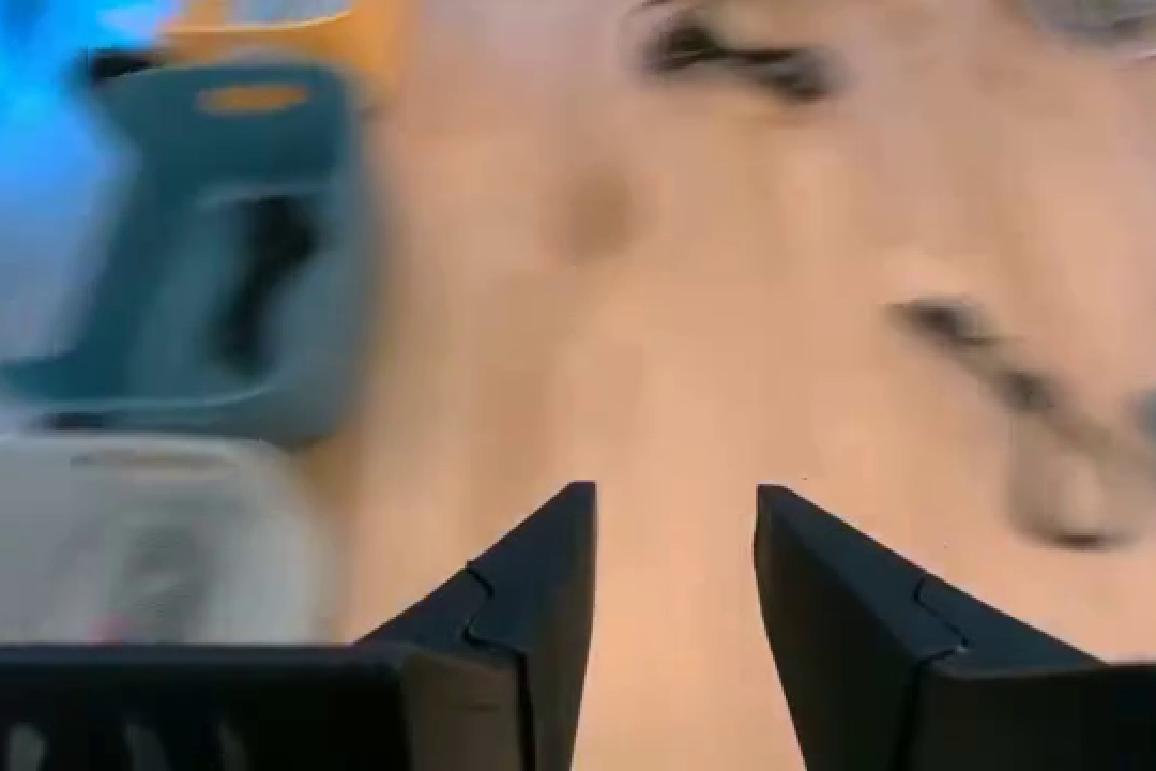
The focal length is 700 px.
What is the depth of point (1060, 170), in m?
0.425
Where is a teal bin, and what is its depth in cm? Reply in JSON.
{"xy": [213, 350], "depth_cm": 37.4}
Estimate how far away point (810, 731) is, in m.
0.083
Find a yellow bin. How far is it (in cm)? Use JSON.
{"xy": [352, 39], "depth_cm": 41.3}
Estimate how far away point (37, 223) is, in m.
0.436
